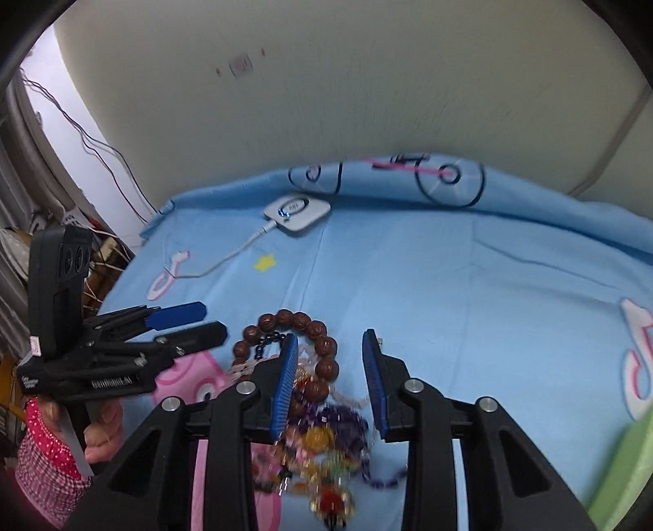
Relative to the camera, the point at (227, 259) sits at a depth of 29.5 cm.
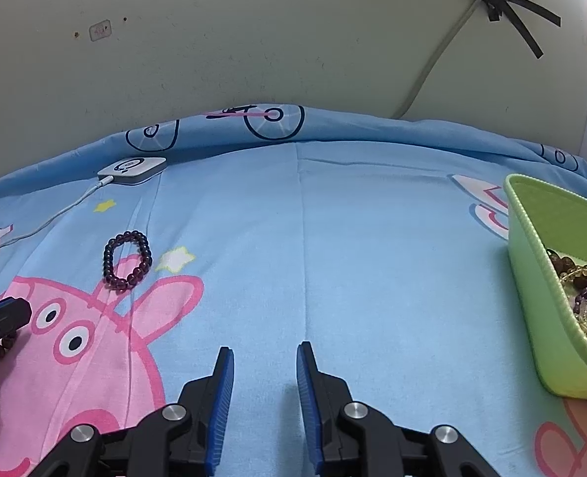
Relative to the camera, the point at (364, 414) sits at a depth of 6.9 cm.
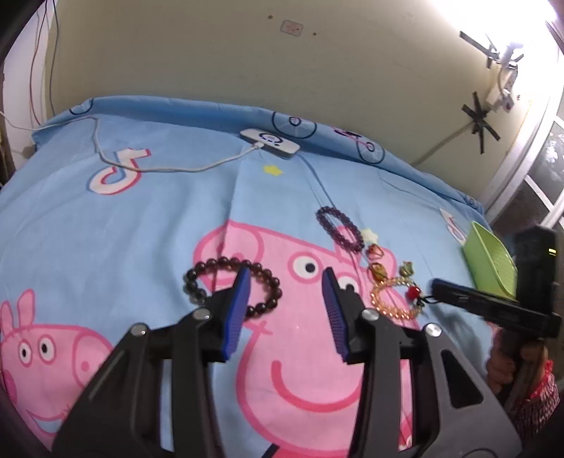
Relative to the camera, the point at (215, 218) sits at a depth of 20.3 cm.
